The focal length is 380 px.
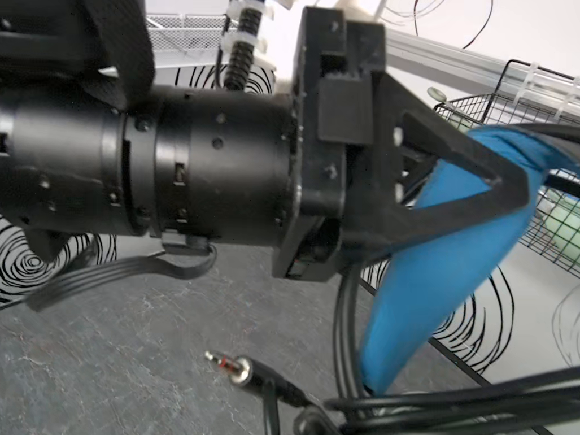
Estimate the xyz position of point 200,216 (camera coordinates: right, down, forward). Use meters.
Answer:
(-0.031, 0.000, 0.128)

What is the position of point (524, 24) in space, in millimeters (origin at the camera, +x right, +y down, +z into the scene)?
(303, -232, 526)

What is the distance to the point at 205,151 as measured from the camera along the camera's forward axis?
4.88 inches

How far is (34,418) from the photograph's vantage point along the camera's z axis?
1.499 feet

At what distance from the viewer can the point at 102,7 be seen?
0.102 meters

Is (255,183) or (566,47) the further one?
(566,47)

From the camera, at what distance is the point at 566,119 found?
1.588 feet

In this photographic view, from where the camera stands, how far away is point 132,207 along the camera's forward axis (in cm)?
12.5

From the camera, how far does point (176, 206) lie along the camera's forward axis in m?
0.126

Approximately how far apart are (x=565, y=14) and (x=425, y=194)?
0.479m

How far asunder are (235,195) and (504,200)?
108 mm

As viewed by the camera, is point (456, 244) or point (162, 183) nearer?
point (162, 183)

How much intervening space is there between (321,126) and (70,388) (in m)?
0.559

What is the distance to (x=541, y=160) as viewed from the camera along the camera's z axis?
0.549 feet

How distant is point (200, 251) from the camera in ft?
0.440

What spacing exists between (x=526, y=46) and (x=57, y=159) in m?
0.596

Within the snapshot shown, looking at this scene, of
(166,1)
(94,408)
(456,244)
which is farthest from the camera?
(166,1)
